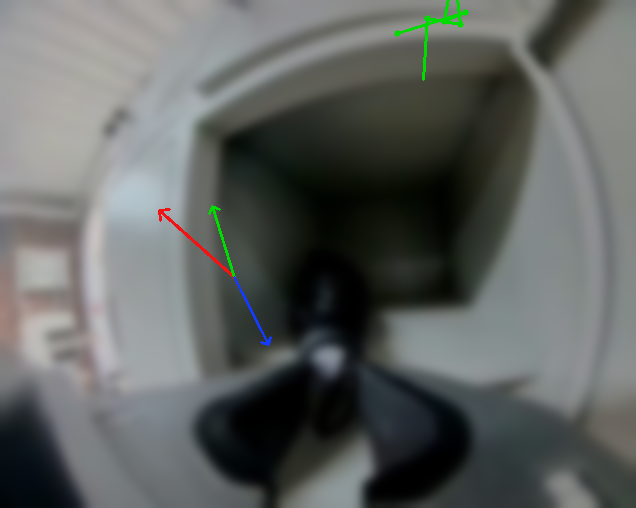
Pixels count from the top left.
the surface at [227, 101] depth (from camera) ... 12 centimetres
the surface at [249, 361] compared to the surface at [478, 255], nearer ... The surface at [249, 361]
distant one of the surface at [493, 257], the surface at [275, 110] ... The surface at [493, 257]
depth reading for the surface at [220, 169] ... 20 centimetres
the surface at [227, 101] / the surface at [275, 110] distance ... 4 centimetres
